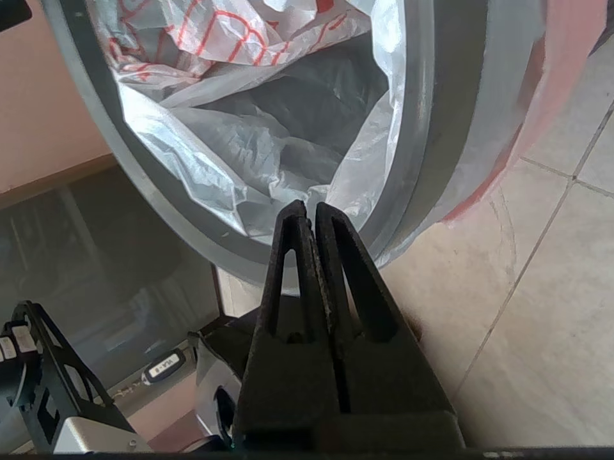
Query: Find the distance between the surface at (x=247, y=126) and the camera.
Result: 26.4 cm
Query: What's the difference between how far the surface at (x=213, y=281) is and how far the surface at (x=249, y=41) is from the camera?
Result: 91.3 cm
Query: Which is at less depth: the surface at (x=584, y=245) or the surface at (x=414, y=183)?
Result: the surface at (x=414, y=183)
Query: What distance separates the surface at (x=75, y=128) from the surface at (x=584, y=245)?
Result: 68.7 cm
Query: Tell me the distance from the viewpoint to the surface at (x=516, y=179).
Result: 38.2 cm
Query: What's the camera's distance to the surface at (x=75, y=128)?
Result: 63.2 cm
